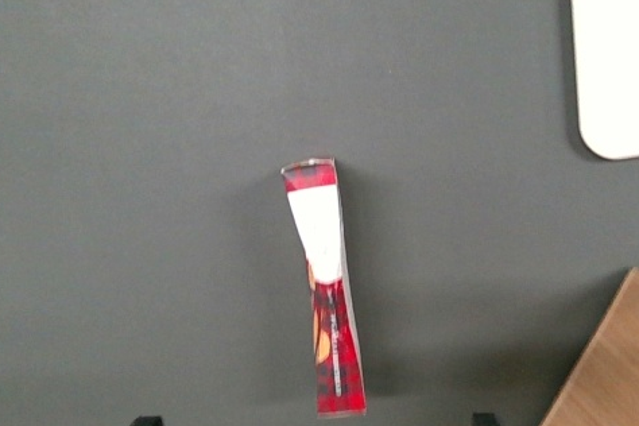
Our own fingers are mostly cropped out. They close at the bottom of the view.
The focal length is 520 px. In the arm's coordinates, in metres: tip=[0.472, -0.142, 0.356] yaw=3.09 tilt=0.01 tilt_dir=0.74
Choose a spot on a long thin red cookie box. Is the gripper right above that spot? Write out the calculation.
Long thin red cookie box: at (326, 298)
Going straight down, the gripper lands at: (338, 264)
Offset right in the image ≈ -0.009 m
Offset up in the image ≈ -0.026 m
Image right, in the arm's axes = (cos(yaw), sin(yaw)) = (cos(3.09), sin(3.09)) = (-0.999, 0.052)
Image up, in the arm's axes = (-sin(yaw), cos(yaw)) = (-0.052, -0.999)
Move = offset right * image right + offset up * image up = -0.009 * (-0.999, 0.052) + (-0.026) * (-0.052, -0.999) = (0.010, 0.026) m
Target = tip + move = (0.472, -0.142) + (0.010, 0.026) = (0.482, -0.116) m
Length of the move = sqrt(0.010^2 + 0.026^2) = 0.028 m
Lined up (within 0.02 m)? 0.028 >= 0.02, so no
